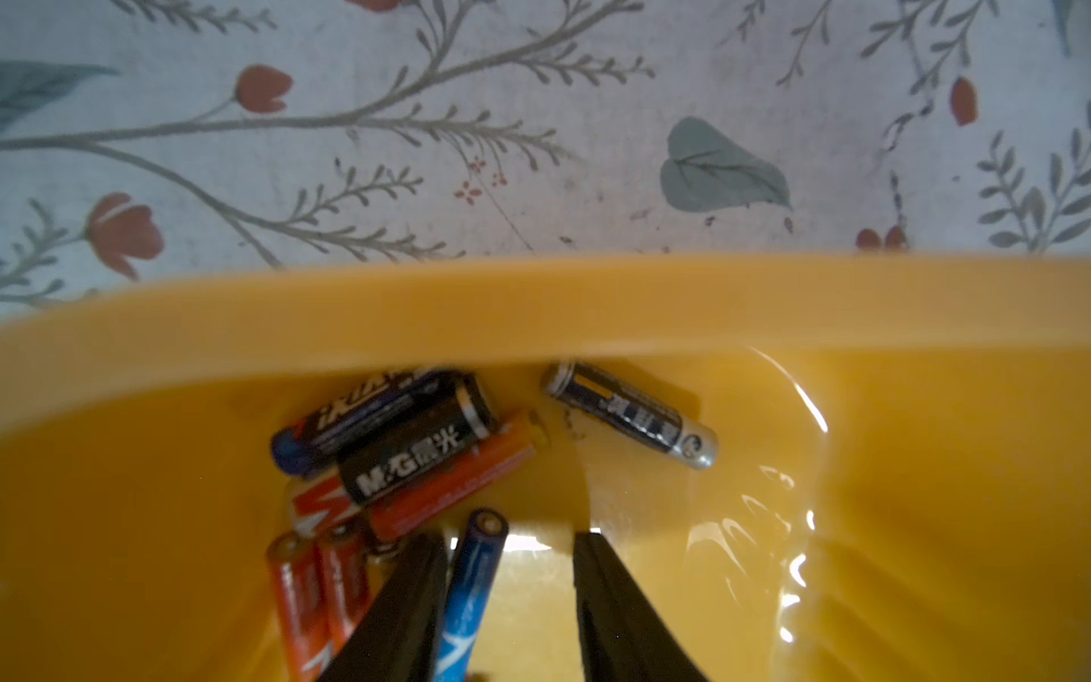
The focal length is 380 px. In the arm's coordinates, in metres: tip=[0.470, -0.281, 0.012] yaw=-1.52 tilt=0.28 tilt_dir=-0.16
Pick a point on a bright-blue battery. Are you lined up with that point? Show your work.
Bright-blue battery: at (473, 597)
Going straight down, the gripper lands at: (521, 553)
Offset right in the image ≈ -0.011 m
Offset up in the image ≈ -0.003 m
Image right, in the arm's axes = (cos(yaw), sin(yaw)) = (cos(-1.52), sin(-1.52)) = (0.051, -0.999)
Image up, in the arm's axes = (-sin(yaw), cos(yaw)) = (0.999, 0.051)
Move = offset right · image right + offset up · image up = -0.011 · (0.051, -0.999) + (-0.003) · (0.999, 0.051) = (-0.004, 0.011) m
Target = tip + move = (0.470, -0.281) + (-0.004, 0.011) = (0.466, -0.270) m
Length of the move = √((-0.004)² + 0.011²) = 0.012 m
Lined up (within 0.02 m)? 0.012 < 0.02, so yes
